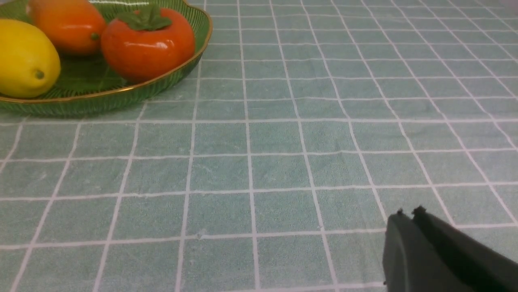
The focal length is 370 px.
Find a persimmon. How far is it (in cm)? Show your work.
Position in the image: (148, 41)
Edges: (104, 59), (189, 25)
Apparent span = √((189 − 104)² + (59 − 25)²) = 92 px
True span ≈ 8.6 cm
Distance from the camera = focal length × true span / apparent span = 370 × 8.6 / 92 = 34.6 cm
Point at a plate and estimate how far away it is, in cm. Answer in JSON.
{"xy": [67, 101], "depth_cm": 29.6}
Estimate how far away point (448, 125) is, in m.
0.339
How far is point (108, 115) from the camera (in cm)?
33.0
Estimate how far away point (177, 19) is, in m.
0.355
